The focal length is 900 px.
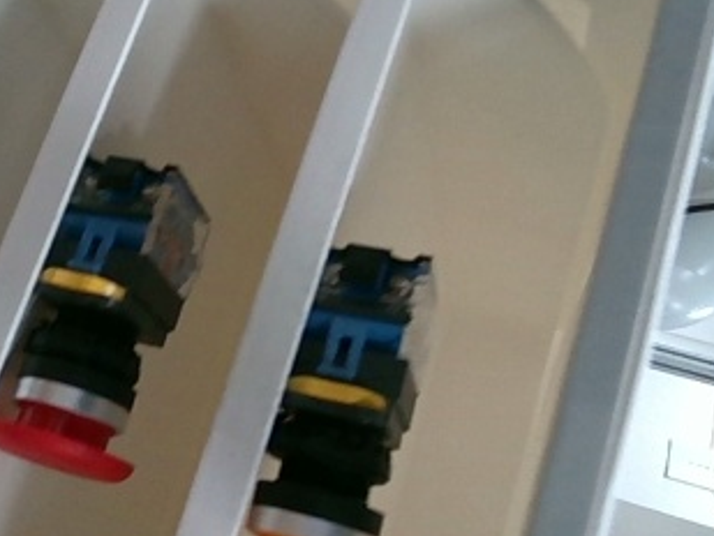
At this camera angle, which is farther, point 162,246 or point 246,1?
point 246,1

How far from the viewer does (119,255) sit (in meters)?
0.205

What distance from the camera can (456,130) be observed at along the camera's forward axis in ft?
0.853

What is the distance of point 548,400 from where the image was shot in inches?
6.78

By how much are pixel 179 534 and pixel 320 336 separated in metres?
0.051

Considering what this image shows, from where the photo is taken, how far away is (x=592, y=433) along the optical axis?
0.546 feet

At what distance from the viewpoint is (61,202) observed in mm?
205

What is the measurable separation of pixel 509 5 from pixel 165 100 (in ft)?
0.307

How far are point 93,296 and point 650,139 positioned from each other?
0.121 meters

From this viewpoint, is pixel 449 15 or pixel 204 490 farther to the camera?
pixel 449 15

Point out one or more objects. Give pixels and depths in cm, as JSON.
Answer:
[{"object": "button", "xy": [331, 463], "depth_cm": 19.0}, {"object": "drawer", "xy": [627, 324], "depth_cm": 17.3}]

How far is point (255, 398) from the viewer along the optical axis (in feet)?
0.595

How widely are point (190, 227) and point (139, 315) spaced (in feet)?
0.095

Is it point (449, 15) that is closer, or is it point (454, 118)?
point (449, 15)

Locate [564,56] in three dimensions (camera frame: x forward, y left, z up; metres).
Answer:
(0.246, -0.053, 0.055)

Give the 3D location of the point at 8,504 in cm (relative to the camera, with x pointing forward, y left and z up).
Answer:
(20.7, 8.5, -5.8)

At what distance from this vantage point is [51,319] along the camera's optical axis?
0.206m

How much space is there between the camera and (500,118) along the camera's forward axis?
10.22 inches
